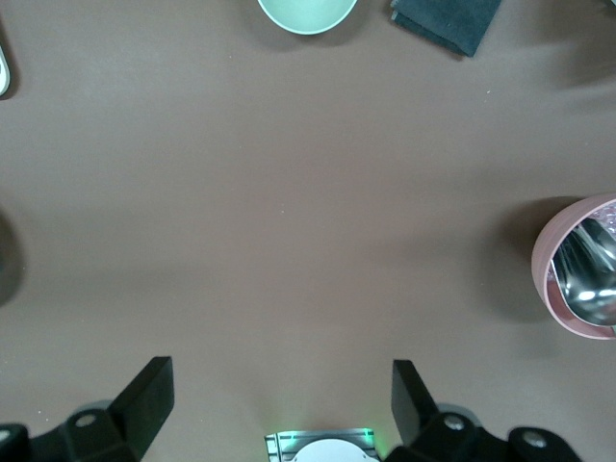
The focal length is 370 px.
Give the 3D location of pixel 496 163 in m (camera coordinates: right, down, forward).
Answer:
(0.255, -0.095, 0.508)

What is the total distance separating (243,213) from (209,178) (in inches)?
2.67

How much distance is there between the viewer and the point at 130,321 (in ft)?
1.956

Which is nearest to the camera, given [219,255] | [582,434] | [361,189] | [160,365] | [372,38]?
[160,365]

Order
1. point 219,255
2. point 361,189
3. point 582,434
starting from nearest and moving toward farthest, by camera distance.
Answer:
point 361,189 → point 219,255 → point 582,434

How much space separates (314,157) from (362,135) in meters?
0.071

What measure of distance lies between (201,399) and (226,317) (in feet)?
0.579

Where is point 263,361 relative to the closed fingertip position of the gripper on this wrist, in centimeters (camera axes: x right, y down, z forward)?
(-6.8, 15.4, 45.4)

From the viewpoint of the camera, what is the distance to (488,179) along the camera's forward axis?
516 mm

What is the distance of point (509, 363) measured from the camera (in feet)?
2.010

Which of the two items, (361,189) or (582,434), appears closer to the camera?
(361,189)

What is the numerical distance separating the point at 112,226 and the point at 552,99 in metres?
0.633

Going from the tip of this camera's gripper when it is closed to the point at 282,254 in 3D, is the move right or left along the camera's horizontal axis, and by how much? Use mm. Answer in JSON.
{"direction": "left", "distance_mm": 31}

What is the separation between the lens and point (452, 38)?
44.0 centimetres

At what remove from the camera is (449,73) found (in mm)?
473

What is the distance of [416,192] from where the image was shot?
0.523 meters

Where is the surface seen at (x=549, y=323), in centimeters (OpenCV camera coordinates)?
(38.0, 14.5, 58.8)

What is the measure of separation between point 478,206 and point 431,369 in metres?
0.283

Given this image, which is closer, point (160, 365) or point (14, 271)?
point (160, 365)

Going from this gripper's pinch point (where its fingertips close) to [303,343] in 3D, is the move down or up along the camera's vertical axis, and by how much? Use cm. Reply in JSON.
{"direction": "down", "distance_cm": 12.0}

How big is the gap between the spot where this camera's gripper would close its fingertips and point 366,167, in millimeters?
390

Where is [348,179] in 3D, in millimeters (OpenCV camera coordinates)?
(53, -74, 518)

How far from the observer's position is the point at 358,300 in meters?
0.579

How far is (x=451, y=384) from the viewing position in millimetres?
628

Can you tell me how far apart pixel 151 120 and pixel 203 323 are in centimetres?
31.5

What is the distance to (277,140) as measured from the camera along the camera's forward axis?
1.648ft
